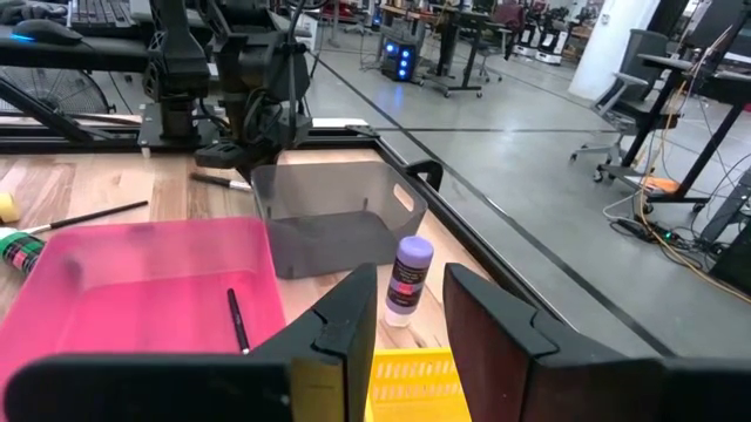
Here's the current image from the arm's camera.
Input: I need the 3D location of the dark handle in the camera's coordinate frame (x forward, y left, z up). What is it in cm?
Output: (58.6, 23.8, 4.6)
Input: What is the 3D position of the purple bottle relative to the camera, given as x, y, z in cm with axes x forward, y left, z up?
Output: (35.9, -3.2, -6.0)
